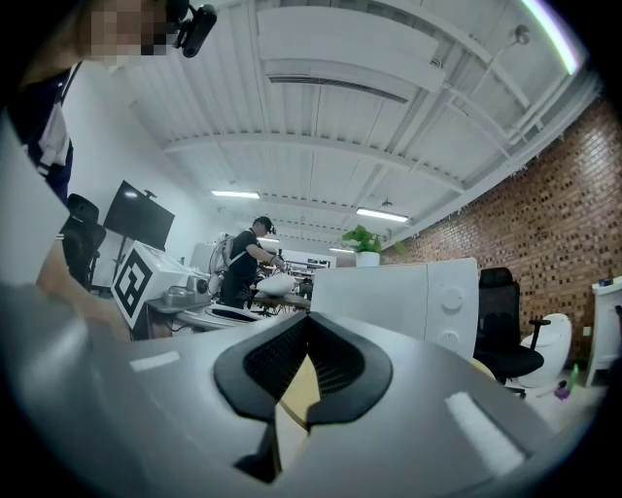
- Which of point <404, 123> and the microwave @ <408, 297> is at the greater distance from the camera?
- Point <404, 123> sits farther back.
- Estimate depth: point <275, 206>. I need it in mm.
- Depth: 3971 mm.
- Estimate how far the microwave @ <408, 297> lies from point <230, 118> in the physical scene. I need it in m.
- Estimated: 2.730 m.
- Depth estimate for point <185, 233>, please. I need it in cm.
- Point <185, 233> sits about 298.5 cm away.
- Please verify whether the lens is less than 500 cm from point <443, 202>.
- Yes
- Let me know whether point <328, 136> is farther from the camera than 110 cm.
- Yes
